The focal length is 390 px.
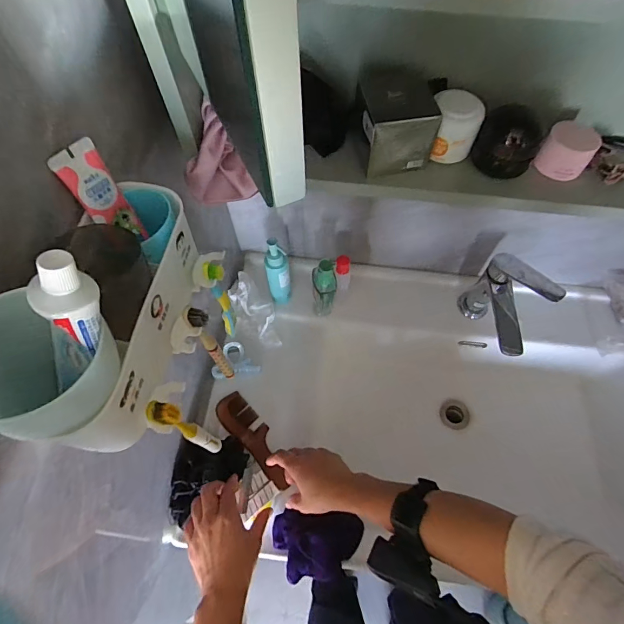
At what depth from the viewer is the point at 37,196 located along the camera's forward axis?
267 mm

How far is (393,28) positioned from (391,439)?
0.719 m

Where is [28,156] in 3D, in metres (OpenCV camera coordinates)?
(-0.186, -0.103, 0.255)

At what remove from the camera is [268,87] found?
0.143 m

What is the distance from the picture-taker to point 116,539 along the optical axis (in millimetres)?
446

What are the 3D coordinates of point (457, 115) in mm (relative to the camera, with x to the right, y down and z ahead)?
(148, -199, 375)

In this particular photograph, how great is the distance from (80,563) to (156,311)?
0.873ft

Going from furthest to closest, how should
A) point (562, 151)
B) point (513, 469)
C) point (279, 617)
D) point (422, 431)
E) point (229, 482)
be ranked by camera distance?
point (279, 617) > point (422, 431) > point (513, 469) > point (229, 482) > point (562, 151)

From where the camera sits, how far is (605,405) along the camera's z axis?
668mm

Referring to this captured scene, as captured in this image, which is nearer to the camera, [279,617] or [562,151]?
[562,151]

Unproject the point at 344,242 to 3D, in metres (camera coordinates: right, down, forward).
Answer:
(0.061, -0.130, 0.706)

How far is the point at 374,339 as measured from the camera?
0.828 m

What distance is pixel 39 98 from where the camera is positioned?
0.255 metres

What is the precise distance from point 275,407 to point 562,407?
0.521 m

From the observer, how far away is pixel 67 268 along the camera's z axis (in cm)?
19.9

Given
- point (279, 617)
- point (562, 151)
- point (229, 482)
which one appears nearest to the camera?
point (562, 151)

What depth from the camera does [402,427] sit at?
816mm

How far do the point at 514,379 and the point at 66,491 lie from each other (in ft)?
2.376

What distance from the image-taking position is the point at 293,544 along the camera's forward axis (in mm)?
522

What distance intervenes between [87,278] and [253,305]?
0.483 m

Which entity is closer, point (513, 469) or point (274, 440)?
point (274, 440)

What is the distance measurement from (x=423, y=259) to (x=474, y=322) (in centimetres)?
15.0

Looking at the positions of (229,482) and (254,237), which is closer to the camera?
(229,482)
